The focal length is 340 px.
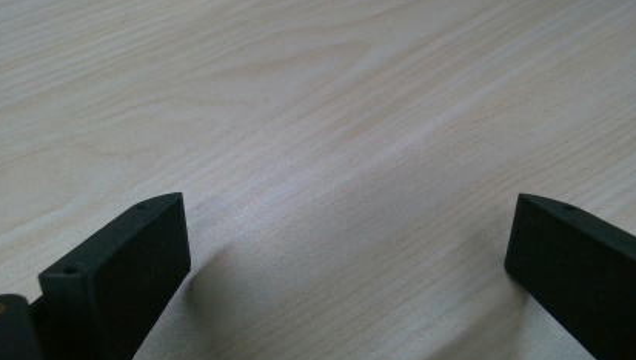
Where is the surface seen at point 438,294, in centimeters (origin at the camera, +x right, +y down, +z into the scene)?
(4.4, 4.3, 12.4)

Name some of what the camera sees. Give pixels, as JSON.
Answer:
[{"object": "light wooden table", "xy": [311, 150]}]

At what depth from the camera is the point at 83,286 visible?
6.1 centimetres

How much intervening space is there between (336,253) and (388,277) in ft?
0.072

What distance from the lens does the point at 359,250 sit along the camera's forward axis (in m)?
0.133

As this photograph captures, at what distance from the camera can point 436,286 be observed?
0.125 m

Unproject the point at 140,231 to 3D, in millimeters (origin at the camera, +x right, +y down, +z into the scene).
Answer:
(-42, 12, 79)

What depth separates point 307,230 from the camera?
0.450 ft

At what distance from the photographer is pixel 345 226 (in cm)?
13.7

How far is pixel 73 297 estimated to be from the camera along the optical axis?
0.202ft

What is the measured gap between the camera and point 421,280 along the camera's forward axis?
12.6cm

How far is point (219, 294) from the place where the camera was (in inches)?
4.98
